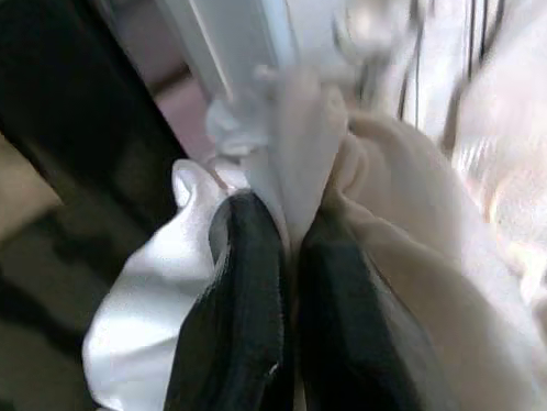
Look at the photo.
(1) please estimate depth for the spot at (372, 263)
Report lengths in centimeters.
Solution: About 7.4 cm.
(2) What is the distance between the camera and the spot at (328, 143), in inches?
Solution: Around 3.7 in.
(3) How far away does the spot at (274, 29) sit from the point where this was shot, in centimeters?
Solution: Close to 25.7 cm.
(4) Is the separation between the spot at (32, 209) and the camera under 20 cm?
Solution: No
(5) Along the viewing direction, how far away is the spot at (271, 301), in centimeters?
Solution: Roughly 6.4 cm from the viewpoint.
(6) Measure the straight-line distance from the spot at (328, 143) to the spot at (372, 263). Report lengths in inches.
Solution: Roughly 1.2 in in a straight line.
